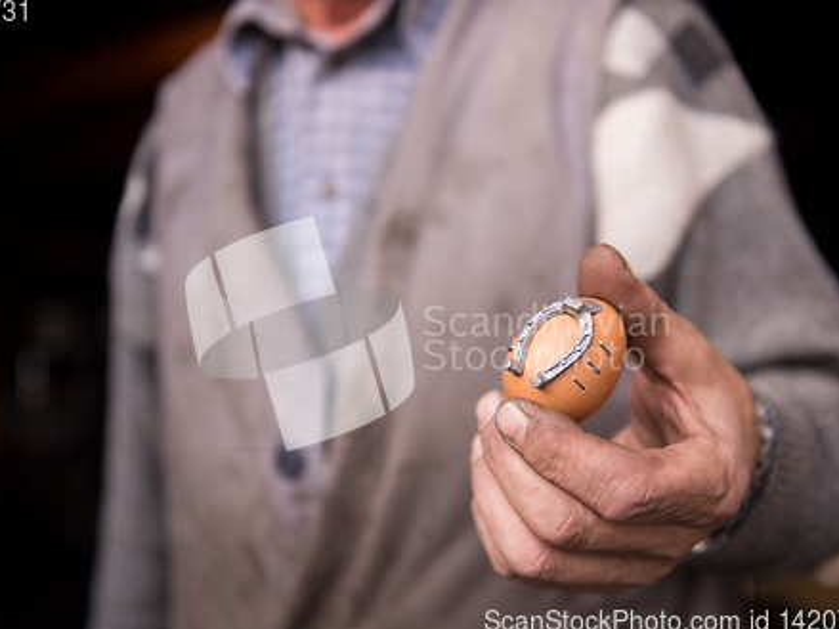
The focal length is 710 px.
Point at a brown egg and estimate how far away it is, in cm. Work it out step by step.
Position in the image: (568, 358)
Edges: (509, 396), (620, 316)
Size in the image = √((620 - 509)² + (396 - 316)²) = 137 px
True size ≈ 5.0 cm
Depth = focal length × true size / size in the image = 710 × 5.0 / 137 = 25.9 cm
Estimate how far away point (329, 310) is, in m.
0.374
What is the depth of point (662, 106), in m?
0.364
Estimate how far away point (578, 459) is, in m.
0.231
